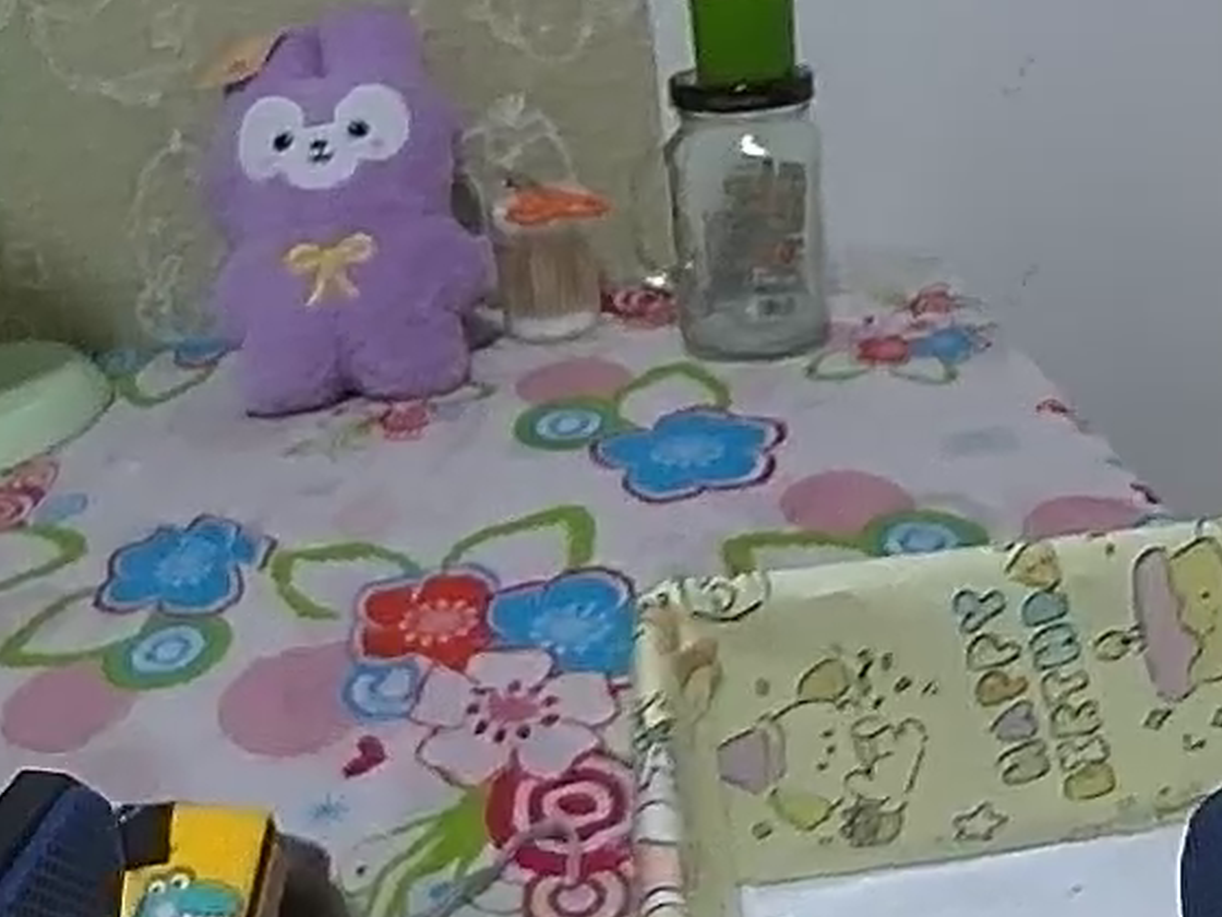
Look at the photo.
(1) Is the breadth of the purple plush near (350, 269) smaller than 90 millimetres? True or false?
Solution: False
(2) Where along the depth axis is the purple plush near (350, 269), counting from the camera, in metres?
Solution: 0.662 metres
